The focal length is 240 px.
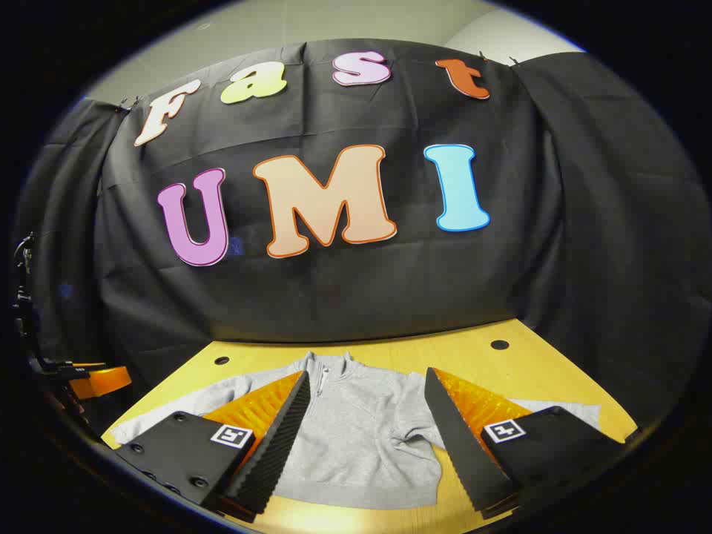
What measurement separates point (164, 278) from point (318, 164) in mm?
639

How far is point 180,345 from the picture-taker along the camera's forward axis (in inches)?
24.96

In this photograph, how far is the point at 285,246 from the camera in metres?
0.621

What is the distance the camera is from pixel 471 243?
2.082 ft

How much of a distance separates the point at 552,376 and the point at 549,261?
1.626ft

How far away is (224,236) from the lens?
59.4cm

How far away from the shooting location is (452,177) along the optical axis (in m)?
0.618

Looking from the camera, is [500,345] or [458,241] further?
[458,241]

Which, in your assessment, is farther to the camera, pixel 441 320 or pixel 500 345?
pixel 441 320

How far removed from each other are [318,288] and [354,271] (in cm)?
11.4

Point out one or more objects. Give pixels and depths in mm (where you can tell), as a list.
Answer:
- table [475,356]: 504 mm
- cuff [575,409]
- sweatshirt [364,434]: 302 mm

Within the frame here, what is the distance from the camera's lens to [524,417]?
0.198 feet

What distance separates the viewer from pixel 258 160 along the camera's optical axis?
1.881 ft

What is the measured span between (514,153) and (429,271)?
0.589 m

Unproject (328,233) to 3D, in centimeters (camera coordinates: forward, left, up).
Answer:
(61.9, 7.1, 9.9)

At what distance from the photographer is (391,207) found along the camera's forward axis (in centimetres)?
62.0

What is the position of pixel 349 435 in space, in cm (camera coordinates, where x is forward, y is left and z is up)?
(30.2, 1.4, -31.7)
